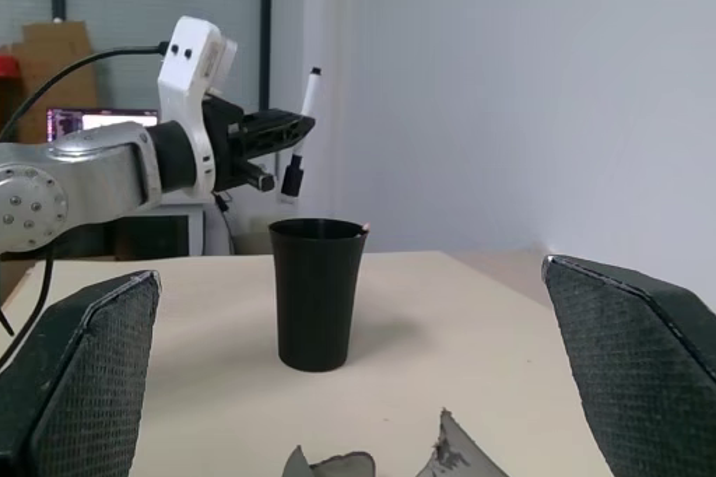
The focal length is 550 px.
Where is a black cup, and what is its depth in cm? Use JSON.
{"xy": [313, 342], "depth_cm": 44.3}
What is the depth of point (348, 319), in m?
0.463
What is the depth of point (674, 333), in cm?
6.7
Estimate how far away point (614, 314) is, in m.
0.080
